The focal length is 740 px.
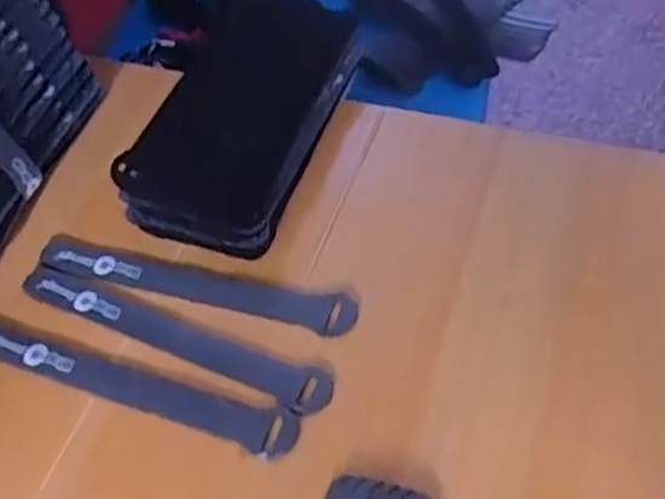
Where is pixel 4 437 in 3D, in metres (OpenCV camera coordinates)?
(-0.179, 0.103, 0.411)

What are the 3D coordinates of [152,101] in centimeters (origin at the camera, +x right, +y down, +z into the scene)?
(-14.5, -11.9, 60.1)

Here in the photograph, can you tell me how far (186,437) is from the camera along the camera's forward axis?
1.283ft

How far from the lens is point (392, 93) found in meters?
0.687

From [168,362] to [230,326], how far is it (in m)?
0.039

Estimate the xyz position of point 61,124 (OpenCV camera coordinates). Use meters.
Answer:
(-0.198, -0.091, 0.550)

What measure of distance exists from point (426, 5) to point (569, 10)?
34.19 inches

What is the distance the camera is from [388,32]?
29.70 inches

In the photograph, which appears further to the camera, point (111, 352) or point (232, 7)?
point (232, 7)

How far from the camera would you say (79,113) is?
565 mm

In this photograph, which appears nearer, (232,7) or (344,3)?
(344,3)

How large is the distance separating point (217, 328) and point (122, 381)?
59 millimetres

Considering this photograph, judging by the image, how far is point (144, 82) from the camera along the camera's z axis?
603 millimetres

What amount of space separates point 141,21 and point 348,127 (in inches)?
19.96

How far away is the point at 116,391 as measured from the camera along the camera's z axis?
0.414m

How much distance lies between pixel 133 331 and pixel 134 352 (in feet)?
0.050

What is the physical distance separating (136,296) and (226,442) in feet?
0.382

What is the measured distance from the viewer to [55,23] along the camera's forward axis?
55.6cm

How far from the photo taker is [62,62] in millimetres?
566

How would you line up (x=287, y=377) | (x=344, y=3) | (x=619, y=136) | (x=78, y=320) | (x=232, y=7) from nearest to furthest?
(x=287, y=377), (x=78, y=320), (x=344, y=3), (x=232, y=7), (x=619, y=136)

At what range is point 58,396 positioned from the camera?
1.369 ft

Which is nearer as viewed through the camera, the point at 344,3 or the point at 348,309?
the point at 348,309

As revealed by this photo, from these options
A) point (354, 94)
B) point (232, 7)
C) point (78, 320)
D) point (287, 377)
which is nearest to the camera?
point (287, 377)
